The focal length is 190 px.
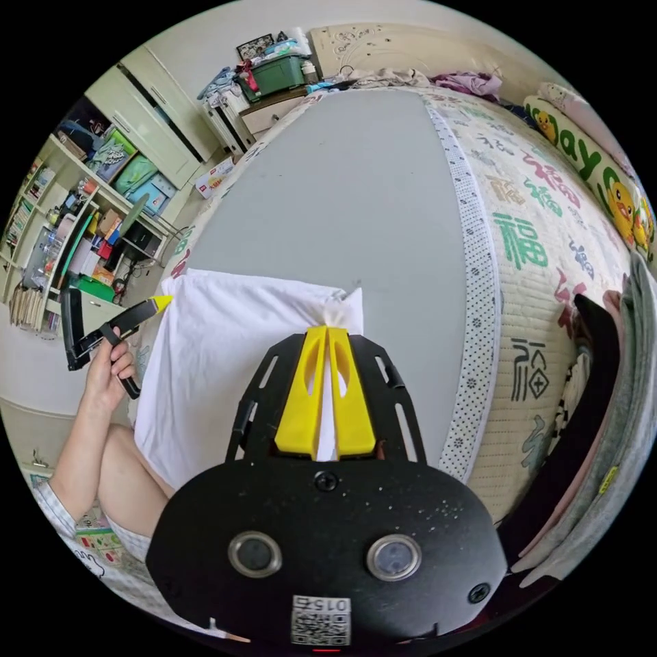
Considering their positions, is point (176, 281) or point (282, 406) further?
point (176, 281)

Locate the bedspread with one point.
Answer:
[534, 225]

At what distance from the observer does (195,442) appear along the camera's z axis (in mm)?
179

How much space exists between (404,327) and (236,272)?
0.227 m

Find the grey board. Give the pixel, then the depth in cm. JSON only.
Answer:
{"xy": [343, 191], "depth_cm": 23.9}

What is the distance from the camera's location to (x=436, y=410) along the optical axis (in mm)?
150

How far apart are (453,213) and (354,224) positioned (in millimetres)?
137

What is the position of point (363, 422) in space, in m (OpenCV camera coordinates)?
(0.013, 0.033, 0.065)

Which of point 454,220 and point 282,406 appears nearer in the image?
point 282,406

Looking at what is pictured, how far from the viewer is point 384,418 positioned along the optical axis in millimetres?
66

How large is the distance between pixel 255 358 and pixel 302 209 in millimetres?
218

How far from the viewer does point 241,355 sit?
0.633 feet

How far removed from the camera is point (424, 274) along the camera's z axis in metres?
0.182

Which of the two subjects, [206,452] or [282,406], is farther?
[206,452]

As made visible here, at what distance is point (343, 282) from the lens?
0.200 metres

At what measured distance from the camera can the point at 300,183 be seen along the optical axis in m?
0.269

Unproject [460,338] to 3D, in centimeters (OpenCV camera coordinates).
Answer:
(13.1, 0.7, 16.0)

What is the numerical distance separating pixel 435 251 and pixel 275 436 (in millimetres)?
226

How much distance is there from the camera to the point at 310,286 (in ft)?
0.648
